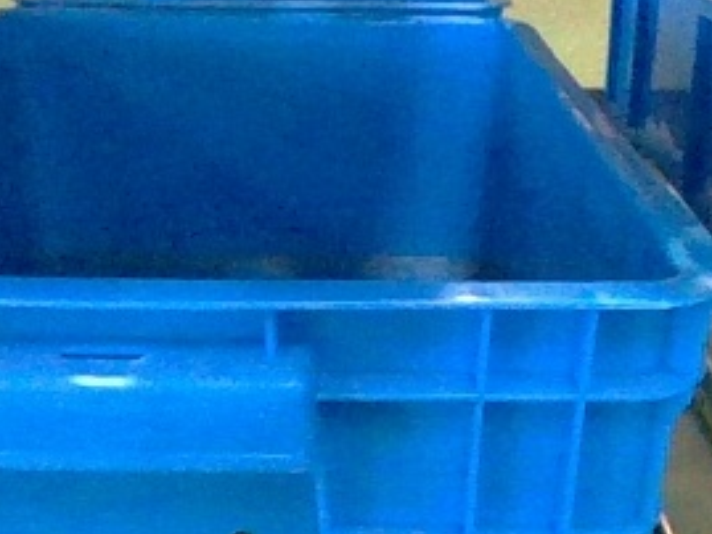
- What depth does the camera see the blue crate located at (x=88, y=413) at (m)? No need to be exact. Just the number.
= 0.26
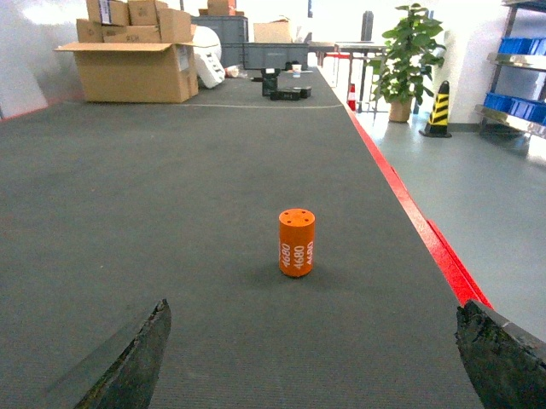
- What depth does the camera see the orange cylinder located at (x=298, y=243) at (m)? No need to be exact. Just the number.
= 0.42
